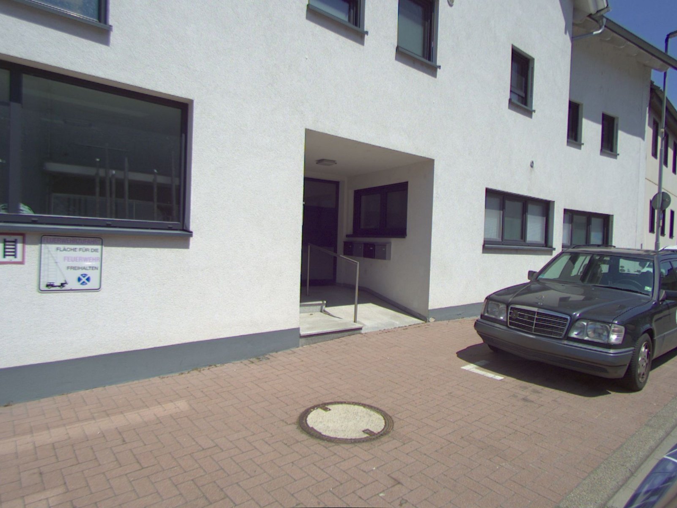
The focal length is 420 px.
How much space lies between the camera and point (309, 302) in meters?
6.89

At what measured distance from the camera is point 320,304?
7.02 metres

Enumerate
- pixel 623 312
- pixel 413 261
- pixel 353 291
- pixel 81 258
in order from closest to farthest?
pixel 81 258 < pixel 623 312 < pixel 413 261 < pixel 353 291

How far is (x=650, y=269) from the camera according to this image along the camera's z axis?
19.0ft

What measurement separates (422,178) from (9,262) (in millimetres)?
5814

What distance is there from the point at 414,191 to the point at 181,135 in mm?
4238

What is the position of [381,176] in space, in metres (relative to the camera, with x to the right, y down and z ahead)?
(0.85, -1.48, 8.28)

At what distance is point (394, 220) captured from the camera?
8.31 metres

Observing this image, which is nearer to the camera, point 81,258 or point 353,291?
point 81,258

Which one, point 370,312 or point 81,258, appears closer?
point 81,258

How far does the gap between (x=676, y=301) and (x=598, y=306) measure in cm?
152

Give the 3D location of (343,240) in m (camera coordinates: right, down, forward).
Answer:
(0.12, -0.30, 9.42)

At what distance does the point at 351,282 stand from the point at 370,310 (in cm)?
192

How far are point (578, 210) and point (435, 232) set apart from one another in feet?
23.6

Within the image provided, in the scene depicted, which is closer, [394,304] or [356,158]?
[356,158]

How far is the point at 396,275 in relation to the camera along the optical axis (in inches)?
311

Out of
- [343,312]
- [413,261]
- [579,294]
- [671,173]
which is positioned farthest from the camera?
[671,173]

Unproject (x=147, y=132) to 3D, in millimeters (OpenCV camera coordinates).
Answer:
(-1971, -1207, 4336)

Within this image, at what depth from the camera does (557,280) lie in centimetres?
555

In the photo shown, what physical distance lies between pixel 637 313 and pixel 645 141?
40.4 ft

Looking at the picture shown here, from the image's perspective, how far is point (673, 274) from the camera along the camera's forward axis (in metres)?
5.51

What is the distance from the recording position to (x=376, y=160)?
24.4 ft

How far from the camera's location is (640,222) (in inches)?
532
